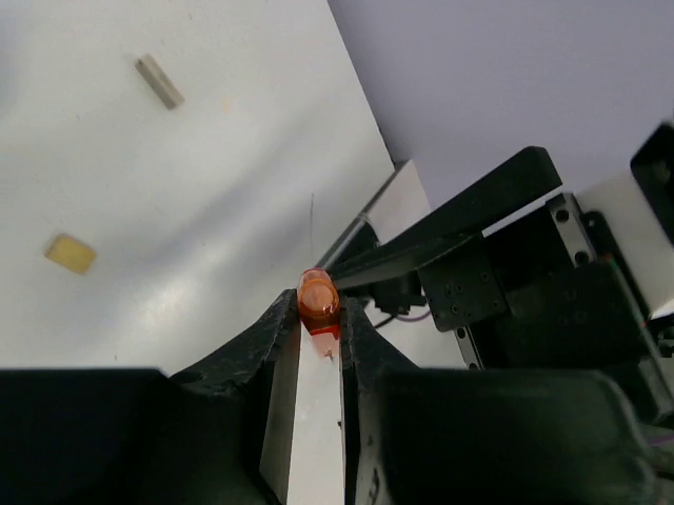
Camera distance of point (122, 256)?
40.1 centimeters.
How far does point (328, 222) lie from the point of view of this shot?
63.2 centimeters.
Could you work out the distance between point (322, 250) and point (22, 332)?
37.8 centimeters.
